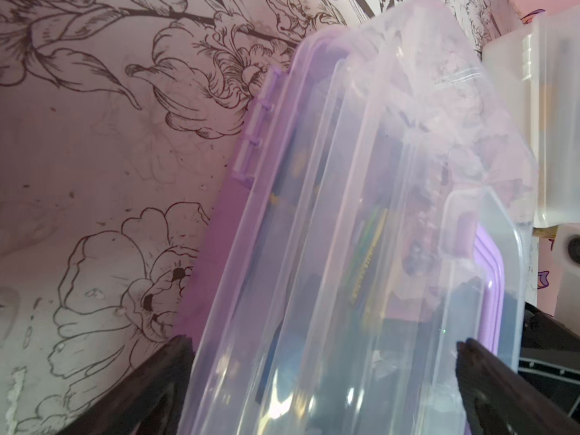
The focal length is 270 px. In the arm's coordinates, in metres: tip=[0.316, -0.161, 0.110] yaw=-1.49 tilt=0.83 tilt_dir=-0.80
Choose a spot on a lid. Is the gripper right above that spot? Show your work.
Lid: pixel (546, 63)
Where the gripper would land: (225, 288)
Offset right in the picture ~ 0.380 m
Offset up in the picture ~ 0.221 m
Picture right, in the arm's axes = (cos(yaw), sin(yaw)) = (cos(-1.49), sin(-1.49)) = (0.081, -0.997)
Picture up, in the arm's axes = (-sin(yaw), cos(yaw)) = (0.997, 0.081)
Move = offset right * picture right + offset up * picture up = 0.380 * (0.081, -0.997) + 0.221 * (0.997, 0.081) = (0.251, -0.361) m
New position = tip + move = (0.316, -0.161) + (0.251, -0.361) = (0.567, -0.522) m
Length of the move = sqrt(0.251**2 + (-0.361)**2) = 0.440 m
Lined up (within 0.02 m)? 0.440 >= 0.02, so no
